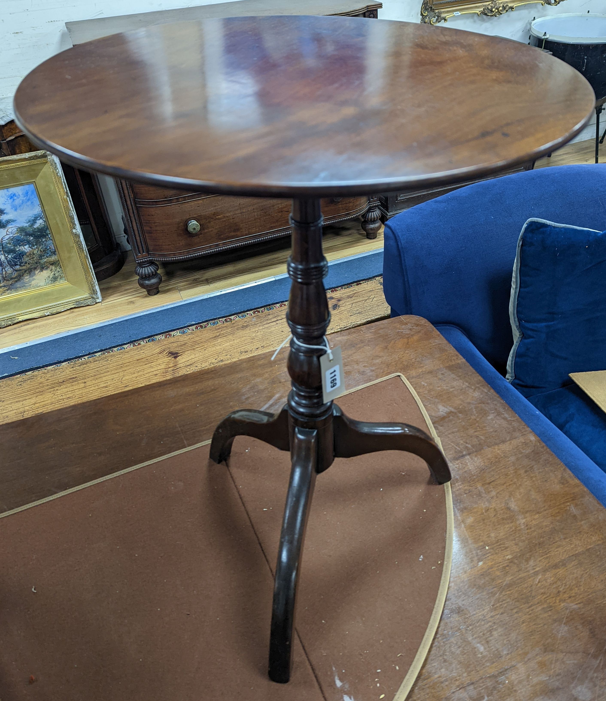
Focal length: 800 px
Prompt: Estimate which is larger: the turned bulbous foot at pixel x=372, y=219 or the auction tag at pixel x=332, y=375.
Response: The turned bulbous foot

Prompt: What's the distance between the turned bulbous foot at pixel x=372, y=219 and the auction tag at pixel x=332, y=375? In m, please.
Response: 1.59 m

